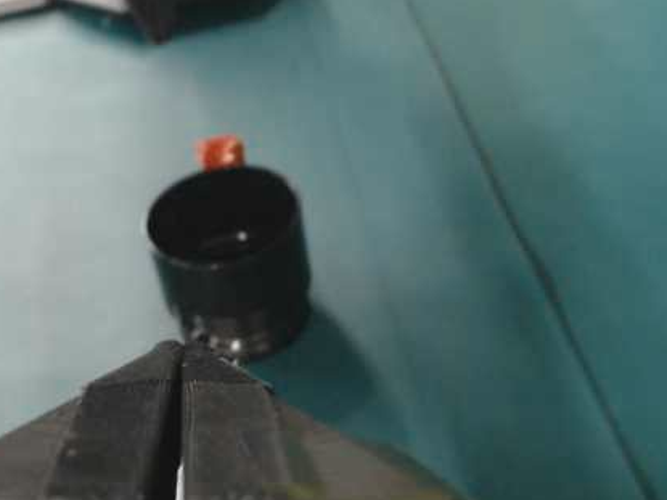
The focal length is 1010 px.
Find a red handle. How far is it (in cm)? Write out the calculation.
Location: (219, 150)
Edges: (198, 155), (243, 148)
Span in the image = sqrt((243 - 198)^2 + (155 - 148)^2) = 46 px
Physical span ≈ 2.3 cm
Depth = focal length * physical span / span in the image = 1010 * 2.3 / 46 = 50.5 cm
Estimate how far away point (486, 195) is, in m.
0.530
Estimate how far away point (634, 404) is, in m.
0.418
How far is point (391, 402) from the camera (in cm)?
44.3
